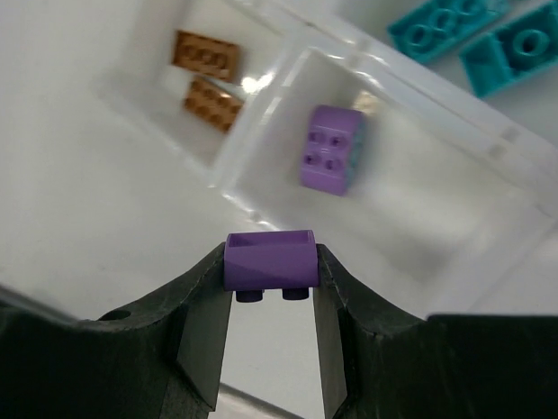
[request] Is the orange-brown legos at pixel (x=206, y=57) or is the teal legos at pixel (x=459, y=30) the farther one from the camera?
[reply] The orange-brown legos is the farther one.
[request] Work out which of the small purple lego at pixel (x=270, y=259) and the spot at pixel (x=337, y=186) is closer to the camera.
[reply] the small purple lego at pixel (x=270, y=259)
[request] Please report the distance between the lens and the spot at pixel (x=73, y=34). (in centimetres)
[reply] Approximately 38 centimetres.
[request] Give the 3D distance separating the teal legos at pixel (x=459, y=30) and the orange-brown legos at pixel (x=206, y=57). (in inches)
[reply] The distance is about 8 inches.
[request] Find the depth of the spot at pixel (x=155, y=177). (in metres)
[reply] 0.37 metres.
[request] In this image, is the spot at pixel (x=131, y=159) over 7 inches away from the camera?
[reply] Yes.
